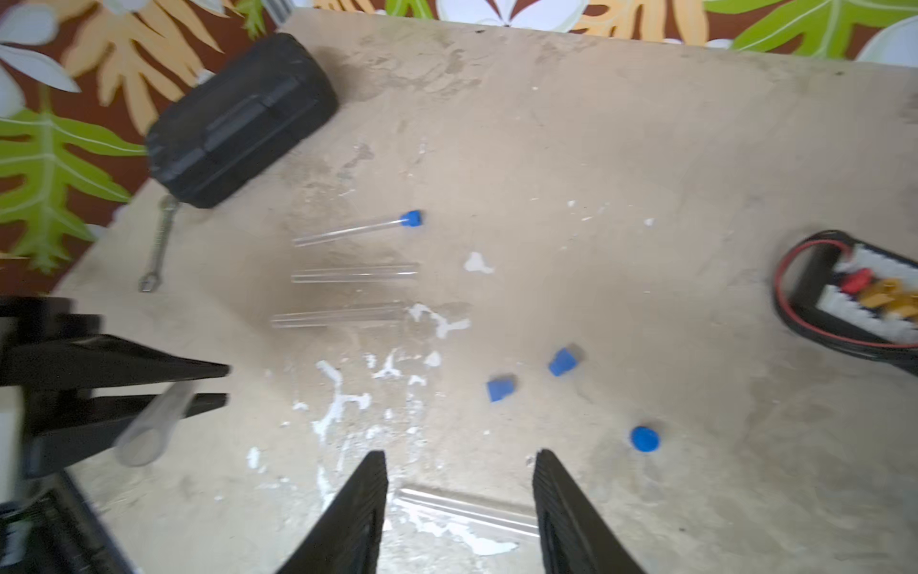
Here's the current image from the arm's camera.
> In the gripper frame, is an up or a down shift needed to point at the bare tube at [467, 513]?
down
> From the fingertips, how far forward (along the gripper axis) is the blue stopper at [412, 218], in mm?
approximately 279mm
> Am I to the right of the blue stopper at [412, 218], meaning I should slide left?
yes
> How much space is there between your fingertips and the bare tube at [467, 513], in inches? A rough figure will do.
approximately 7in
